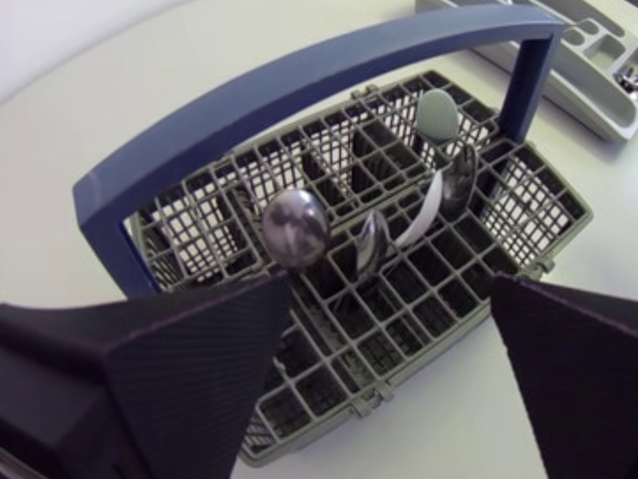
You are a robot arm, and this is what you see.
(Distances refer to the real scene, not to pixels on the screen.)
Straight-line distance, the spot at pixel column 209, row 122 to the spot at pixel column 319, row 361: 0.107 meters.
In this image, the depth of the spot at pixel column 612, row 101 is roughly 0.376 meters.
The picture puts the spot at pixel column 594, row 99 at a depth of 0.395 meters.
Seen from the camera, the spot at pixel column 319, row 361 lies at a depth of 0.164 meters.
When the spot at pixel column 149, row 64 and the spot at pixel column 423, row 269 are compared by distance to the camera, the closer is the spot at pixel column 423, row 269.
Relative to the camera, the spot at pixel column 209, row 122 sits at a depth of 0.098 meters.
The spot at pixel column 99, row 439 sits 0.042 meters from the camera.
The actual distance between the spot at pixel column 594, row 99 and the spot at pixel column 149, row 64 is close to 0.582 meters.
